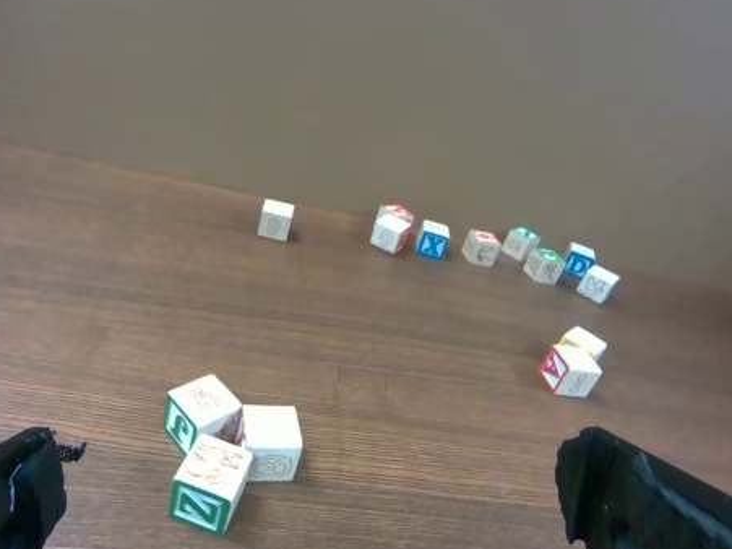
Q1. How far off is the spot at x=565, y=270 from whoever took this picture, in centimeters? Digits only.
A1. 66.1

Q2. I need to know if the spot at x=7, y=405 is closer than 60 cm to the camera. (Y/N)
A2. Y

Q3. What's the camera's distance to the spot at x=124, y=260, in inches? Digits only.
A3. 16.5

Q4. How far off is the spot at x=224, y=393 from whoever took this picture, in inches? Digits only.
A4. 11.5

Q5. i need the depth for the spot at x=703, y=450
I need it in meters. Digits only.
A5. 0.434

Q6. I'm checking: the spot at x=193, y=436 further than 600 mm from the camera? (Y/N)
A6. N

